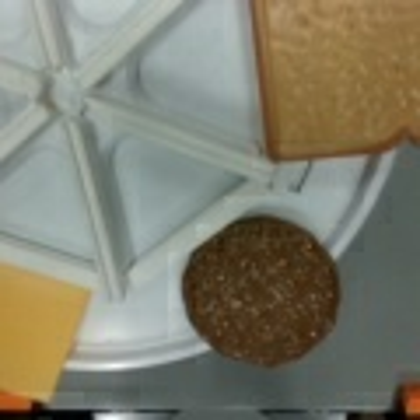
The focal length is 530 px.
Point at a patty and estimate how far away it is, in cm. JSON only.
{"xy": [264, 292], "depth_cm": 24.6}
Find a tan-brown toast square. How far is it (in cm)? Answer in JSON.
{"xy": [337, 75], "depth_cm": 20.2}
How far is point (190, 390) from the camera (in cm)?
34.6
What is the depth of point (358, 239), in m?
0.298
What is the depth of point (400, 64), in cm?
19.6
